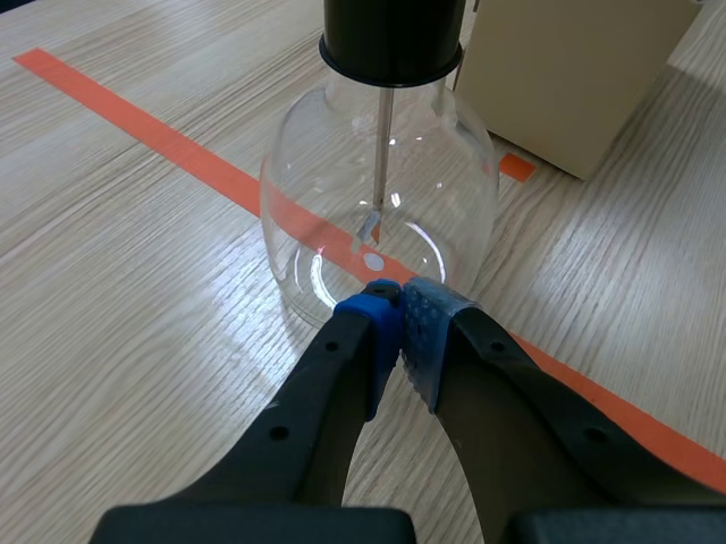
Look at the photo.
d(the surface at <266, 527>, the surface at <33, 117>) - 31.8 centimetres
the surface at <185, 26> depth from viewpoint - 32.9 centimetres
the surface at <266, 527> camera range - 4.3 centimetres
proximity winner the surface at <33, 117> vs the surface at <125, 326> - the surface at <125, 326>
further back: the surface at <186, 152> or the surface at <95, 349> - the surface at <186, 152>
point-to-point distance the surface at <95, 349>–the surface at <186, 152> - 12.5 centimetres
